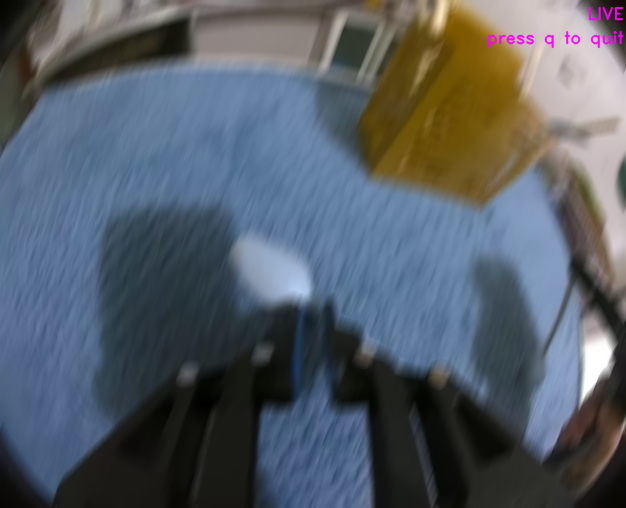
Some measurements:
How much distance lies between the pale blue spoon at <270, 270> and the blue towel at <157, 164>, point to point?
Roughly 121 mm
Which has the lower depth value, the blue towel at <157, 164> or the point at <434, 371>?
The point at <434, 371>
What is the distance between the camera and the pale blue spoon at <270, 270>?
Roughly 134 mm
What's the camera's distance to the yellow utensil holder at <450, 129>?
Roughly 137 mm
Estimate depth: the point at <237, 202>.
Roughly 151 mm
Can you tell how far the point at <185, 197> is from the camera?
Roughly 143 mm
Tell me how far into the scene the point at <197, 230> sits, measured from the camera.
Roughly 137 mm
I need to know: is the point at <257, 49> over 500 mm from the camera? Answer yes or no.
Yes
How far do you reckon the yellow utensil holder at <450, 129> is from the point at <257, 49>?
Roughly 999 mm
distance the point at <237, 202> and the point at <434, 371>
Roughly 143 mm
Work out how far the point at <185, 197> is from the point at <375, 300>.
Roughly 143 mm
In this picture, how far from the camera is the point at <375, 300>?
Roughly 149 mm
